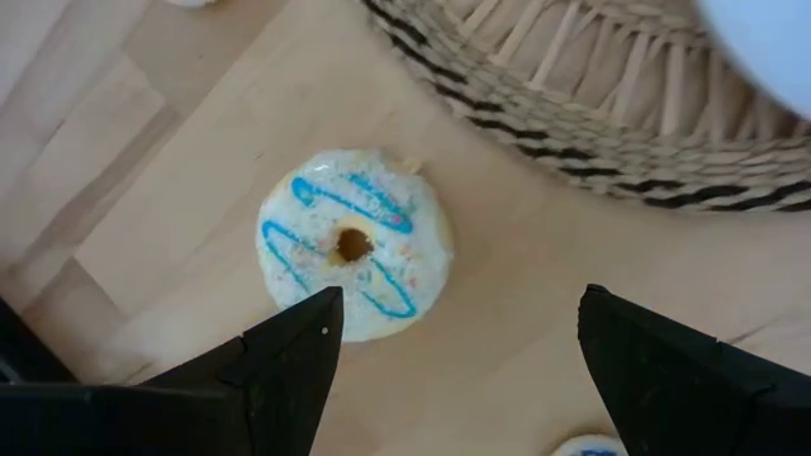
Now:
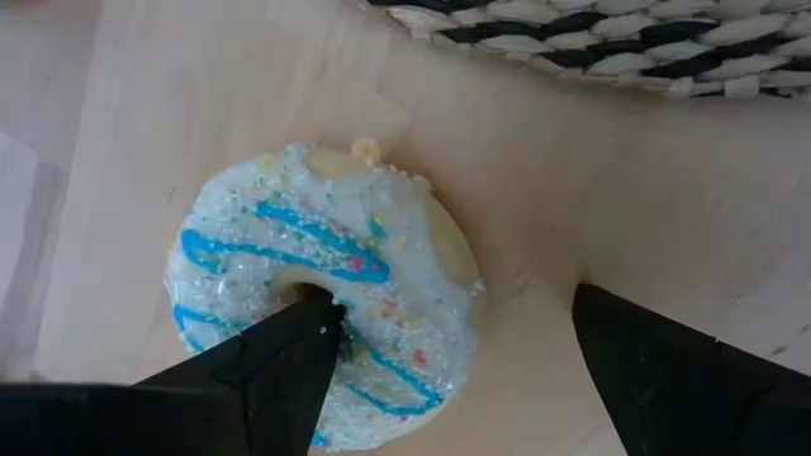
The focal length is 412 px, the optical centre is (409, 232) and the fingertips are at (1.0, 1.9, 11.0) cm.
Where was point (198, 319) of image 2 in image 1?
[281, 232]
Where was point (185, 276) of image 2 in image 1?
[285, 204]
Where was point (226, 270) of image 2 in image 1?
[315, 206]
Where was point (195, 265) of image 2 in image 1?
[296, 198]
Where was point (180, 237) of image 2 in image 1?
[291, 180]
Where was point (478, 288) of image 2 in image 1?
[452, 254]
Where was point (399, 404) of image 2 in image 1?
[391, 309]
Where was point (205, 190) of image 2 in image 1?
[316, 158]
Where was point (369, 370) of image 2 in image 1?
[380, 284]
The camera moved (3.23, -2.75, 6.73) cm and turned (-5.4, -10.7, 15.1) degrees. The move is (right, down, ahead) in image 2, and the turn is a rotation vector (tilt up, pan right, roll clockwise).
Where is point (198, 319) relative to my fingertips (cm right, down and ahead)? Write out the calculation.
In image 1: (281, 232)
Lens distortion: small
With the camera's turn undone = (281, 232) rotated by (5.4, 10.7, -15.1) degrees = (360, 216)
Parallax in x = 360 - 198 = 162 px
Pixels from centre = 360 - 409 = -49 px
Depth = (focal length * move right - pixels from centre * move ahead) / parallax = (412 * 3.23 - (-49) * 6.73) / 162 = (1330.76 - (-329.77)) / 162 = 1660.53 / 162 = 10.3 cm
Right of the camera = (x - centre x) * depth / focal length = (198 - 409) * 10.3 / 412 = -5.3 cm
Down from the camera = (y - centre y) * depth / focal length = (319 - 232) * 10.3 / 412 = 2.2 cm
Offset = (right, down, depth) - fingertips = (-5.3, 2.2, 10.3) - (1.0, 1.9, 11.0) = (-6.3, 0.3, -0.7) cm
Between the fingers? no
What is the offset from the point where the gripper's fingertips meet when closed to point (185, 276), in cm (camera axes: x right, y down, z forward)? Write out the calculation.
In image 1: (285, 204)
Lens distortion: small
With the camera's turn undone = (285, 204) rotated by (5.4, 10.7, -15.1) degrees = (356, 189)
Parallax in x = 356 - 185 = 171 px
Pixels from centre = 356 - 409 = -53 px
Depth = (focal length * move right - pixels from centre * move ahead) / parallax = (412 * 3.23 - (-53) * 6.73) / 171 = (1330.76 - (-356.69)) / 171 = 1687.45 / 171 = 9.9 cm
Right of the camera = (x - centre x) * depth / focal length = (185 - 409) * 9.9 / 412 = -5.4 cm
Down from the camera = (y - centre y) * depth / focal length = (276 - 232) * 9.9 / 412 = 1.1 cm
Offset = (right, down, depth) - fingertips = (-5.4, 1.1, 9.9) - (1.0, 1.9, 11.0) = (-6.4, -0.8, -1.1) cm
Between the fingers? no
